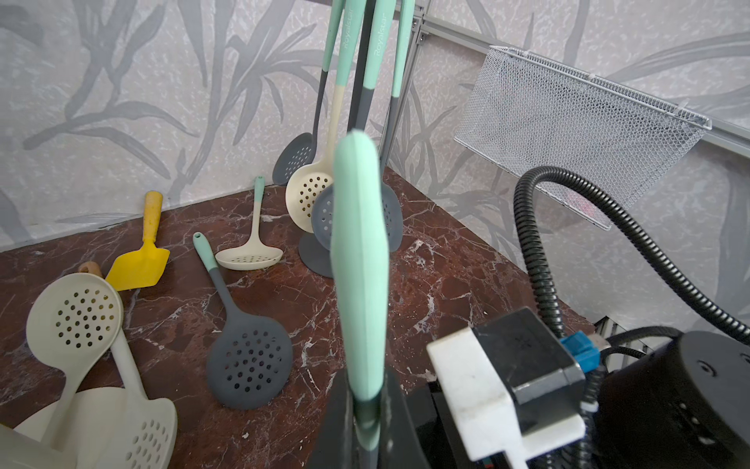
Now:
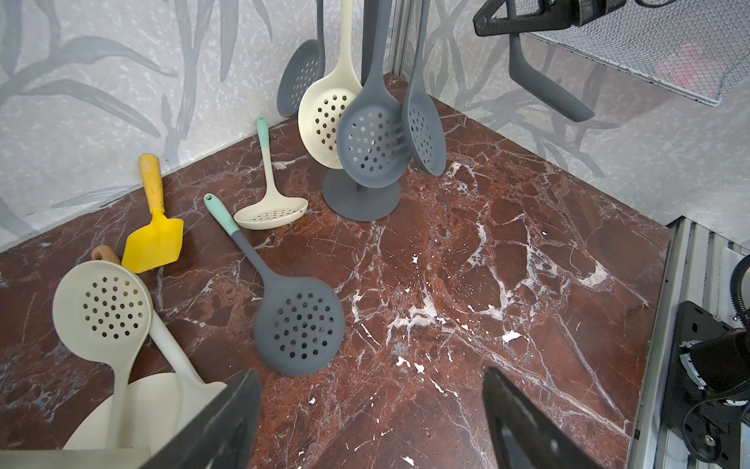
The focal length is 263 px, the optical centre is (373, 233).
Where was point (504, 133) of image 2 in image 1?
[465, 223]
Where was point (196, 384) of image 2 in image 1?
[140, 400]
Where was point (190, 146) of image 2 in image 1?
[193, 190]
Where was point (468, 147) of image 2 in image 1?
[432, 229]
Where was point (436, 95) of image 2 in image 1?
[413, 183]
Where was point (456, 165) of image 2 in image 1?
[419, 243]
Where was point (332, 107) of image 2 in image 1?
[315, 185]
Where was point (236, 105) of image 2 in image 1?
[241, 164]
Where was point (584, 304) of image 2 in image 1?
hidden
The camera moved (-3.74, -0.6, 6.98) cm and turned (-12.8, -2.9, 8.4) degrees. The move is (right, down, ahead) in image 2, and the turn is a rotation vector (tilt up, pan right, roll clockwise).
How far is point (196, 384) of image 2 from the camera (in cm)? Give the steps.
Same point in image 1: (140, 400)
Lens distortion: small, but non-square pixels can throw off triangulation
Estimated depth: about 26.6 cm
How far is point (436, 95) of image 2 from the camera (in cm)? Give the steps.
Same point in image 1: (413, 183)
Lens distortion: small, but non-square pixels can throw off triangulation
Estimated depth: about 74.0 cm
